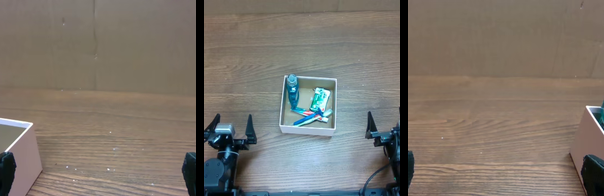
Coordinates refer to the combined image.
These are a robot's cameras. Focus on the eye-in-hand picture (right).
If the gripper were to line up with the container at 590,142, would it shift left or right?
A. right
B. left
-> A
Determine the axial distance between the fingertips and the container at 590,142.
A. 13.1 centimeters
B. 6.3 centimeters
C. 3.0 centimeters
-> A
